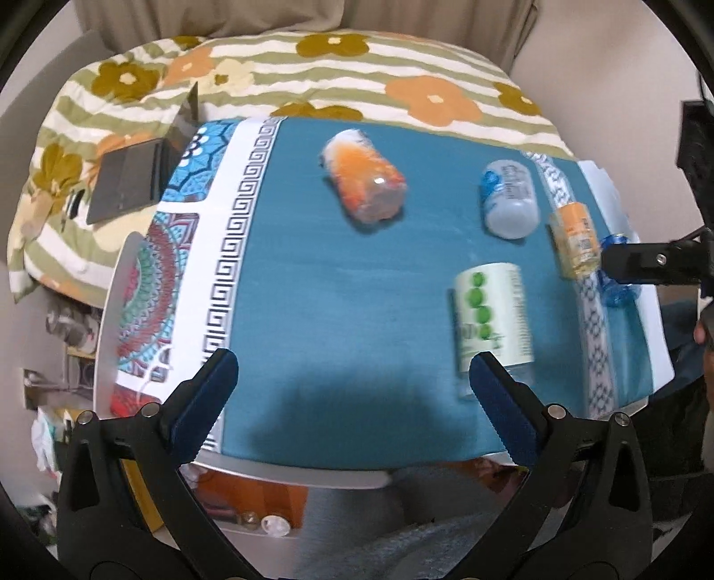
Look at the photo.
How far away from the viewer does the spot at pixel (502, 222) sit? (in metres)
0.259 m.
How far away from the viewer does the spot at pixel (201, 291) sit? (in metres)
0.236 m.
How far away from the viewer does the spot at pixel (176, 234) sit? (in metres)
0.255 m.
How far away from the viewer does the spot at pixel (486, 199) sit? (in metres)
0.274 m.
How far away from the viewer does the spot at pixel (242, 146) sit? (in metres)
0.307 m.
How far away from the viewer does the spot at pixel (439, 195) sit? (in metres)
0.300 m.
